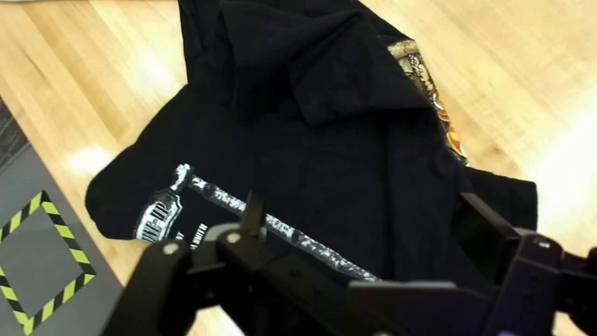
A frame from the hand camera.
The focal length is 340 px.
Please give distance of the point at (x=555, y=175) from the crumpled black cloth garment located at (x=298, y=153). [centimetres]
24.3
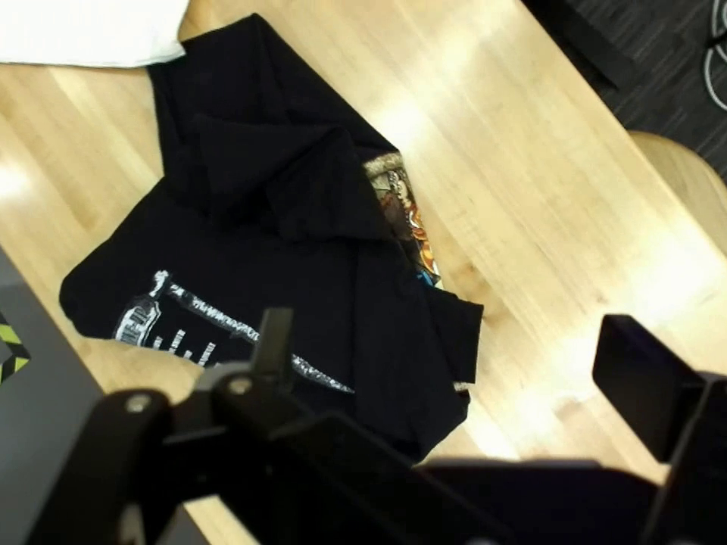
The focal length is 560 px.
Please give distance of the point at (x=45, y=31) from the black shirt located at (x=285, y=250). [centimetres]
36.6
